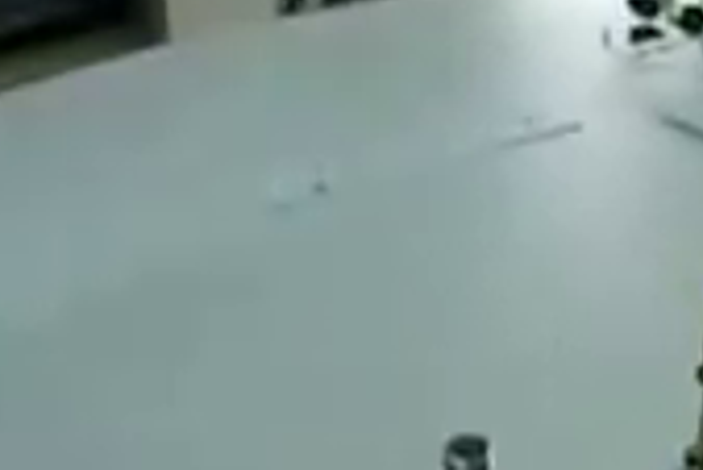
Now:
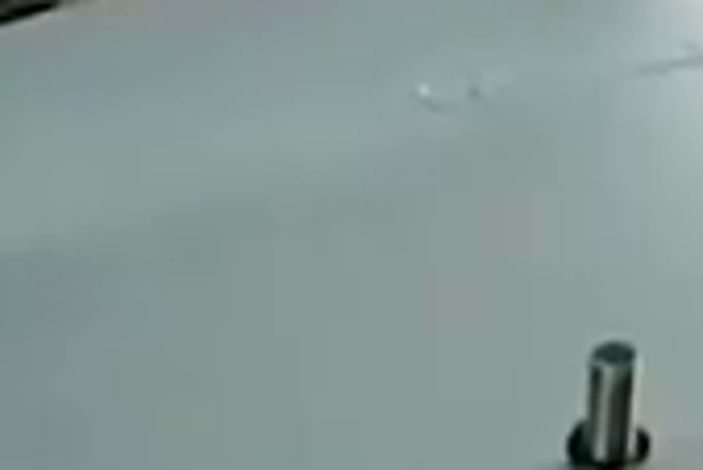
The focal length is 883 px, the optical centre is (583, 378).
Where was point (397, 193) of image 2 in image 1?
[250, 298]
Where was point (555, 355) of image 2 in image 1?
[414, 450]
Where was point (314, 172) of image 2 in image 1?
[169, 282]
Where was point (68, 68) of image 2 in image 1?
out of view
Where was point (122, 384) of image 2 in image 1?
out of view
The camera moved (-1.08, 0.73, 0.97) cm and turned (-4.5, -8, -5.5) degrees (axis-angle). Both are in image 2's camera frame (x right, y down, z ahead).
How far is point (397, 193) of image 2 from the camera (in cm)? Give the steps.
In image 1: (250, 298)
Lens distortion: too large to triangulate
Depth by eye: about 55.1 cm
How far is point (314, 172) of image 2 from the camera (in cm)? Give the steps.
In image 1: (169, 282)
Lens distortion: too large to triangulate
Depth by eye: about 57.2 cm
